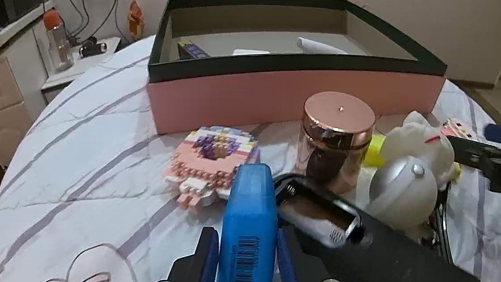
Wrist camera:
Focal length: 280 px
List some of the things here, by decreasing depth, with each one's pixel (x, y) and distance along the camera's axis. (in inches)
1. clear water bottle: [60, 50]; 33.5 in
2. colorful building block toy: [202, 169]; 6.0 in
3. rose gold jar: [336, 132]; 5.6 in
4. white plush toy: [416, 138]; 5.3 in

